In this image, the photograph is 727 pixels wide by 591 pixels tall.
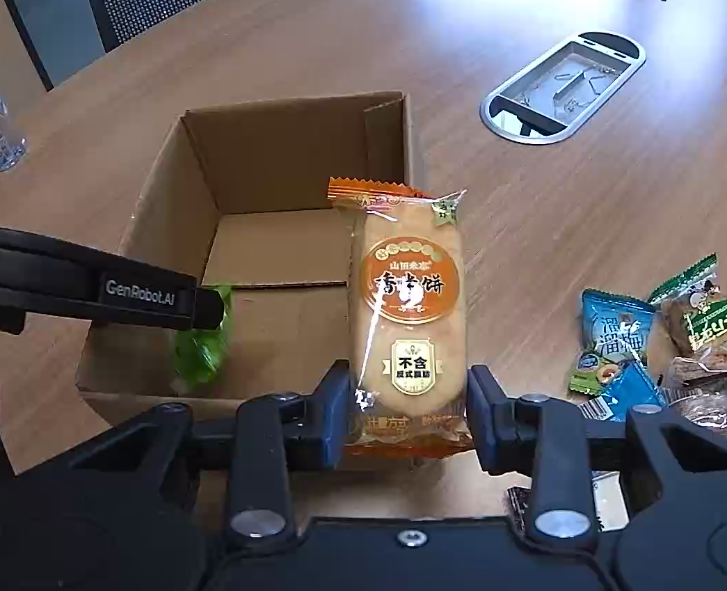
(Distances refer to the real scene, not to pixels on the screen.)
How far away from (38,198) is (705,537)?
577mm

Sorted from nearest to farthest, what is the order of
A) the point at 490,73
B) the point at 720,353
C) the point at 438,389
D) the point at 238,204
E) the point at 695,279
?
1. the point at 438,389
2. the point at 720,353
3. the point at 695,279
4. the point at 238,204
5. the point at 490,73

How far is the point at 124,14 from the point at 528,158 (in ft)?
2.484

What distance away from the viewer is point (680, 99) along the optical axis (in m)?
0.412

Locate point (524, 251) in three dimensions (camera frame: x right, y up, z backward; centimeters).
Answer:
(10.8, 2.9, -33.9)

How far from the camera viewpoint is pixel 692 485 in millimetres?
59

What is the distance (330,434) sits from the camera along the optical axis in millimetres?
99

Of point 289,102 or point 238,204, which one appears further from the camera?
point 238,204

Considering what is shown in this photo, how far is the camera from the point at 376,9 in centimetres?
58.2

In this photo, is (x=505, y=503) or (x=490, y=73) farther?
(x=490, y=73)

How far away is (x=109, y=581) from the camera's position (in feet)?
0.153

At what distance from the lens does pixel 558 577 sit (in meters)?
0.049

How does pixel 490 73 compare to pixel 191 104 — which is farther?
pixel 191 104

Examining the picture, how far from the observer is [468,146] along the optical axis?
1.337 feet

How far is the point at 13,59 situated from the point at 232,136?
1.796 metres

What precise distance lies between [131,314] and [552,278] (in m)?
0.266

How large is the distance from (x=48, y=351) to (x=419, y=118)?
0.365 meters

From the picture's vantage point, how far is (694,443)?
73 mm

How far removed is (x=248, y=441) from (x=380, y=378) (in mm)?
57

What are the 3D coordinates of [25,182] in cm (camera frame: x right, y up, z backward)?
(-38.4, 11.7, -48.6)

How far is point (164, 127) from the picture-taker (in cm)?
49.0

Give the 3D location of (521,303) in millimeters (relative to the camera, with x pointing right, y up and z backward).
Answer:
(99, -6, -316)

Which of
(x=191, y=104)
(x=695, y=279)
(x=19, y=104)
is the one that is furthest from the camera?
(x=19, y=104)
